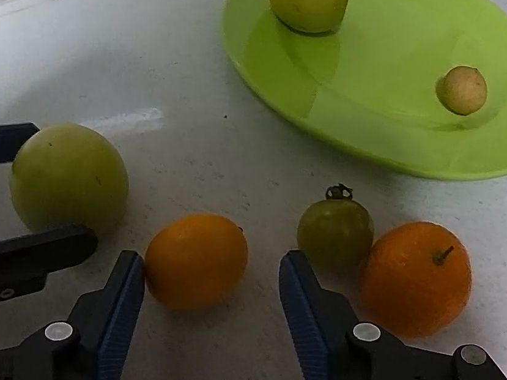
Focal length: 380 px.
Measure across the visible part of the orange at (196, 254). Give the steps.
Real span ≈ 3.2 cm
Edge pixels: (196, 214), (196, 308)
Span in the image = 308 − 214 = 94 px
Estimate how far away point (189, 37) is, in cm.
23.9
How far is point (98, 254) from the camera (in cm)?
15.0
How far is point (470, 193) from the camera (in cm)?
15.0
